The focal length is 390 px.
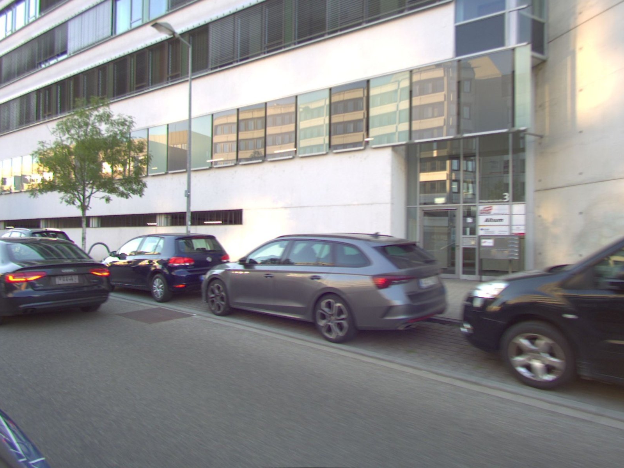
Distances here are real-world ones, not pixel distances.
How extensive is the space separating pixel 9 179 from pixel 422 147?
84.7 feet

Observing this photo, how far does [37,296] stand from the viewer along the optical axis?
5.59 metres

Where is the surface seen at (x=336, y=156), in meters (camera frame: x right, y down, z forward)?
(0.83, -2.49, 12.97)

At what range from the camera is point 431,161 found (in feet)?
52.5

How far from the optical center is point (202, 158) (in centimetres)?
1608

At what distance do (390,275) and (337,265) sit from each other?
86 cm

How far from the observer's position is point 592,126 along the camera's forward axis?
9508 millimetres

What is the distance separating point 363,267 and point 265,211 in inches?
393

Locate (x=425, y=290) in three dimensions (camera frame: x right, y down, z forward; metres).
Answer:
(1.46, 0.71, 4.98)

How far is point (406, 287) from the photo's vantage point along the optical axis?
16.0ft

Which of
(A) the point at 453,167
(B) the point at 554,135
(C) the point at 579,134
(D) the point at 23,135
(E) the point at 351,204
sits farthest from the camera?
(D) the point at 23,135

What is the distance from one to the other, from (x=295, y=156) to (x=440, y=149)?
22.5ft

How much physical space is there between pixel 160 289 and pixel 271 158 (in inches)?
287

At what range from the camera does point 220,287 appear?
6.95m

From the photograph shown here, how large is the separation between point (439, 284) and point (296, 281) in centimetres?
200

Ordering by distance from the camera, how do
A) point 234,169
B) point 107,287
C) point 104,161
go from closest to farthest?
point 107,287
point 104,161
point 234,169

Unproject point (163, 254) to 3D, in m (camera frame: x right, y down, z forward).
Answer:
(-3.19, 0.43, 8.38)

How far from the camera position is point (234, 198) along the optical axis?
15.3 meters

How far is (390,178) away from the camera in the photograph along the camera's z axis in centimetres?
1195

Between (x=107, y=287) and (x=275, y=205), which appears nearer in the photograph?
(x=107, y=287)

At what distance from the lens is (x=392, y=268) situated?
487 centimetres

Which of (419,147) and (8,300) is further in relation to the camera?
(419,147)

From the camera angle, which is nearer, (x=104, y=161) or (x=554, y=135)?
(x=554, y=135)
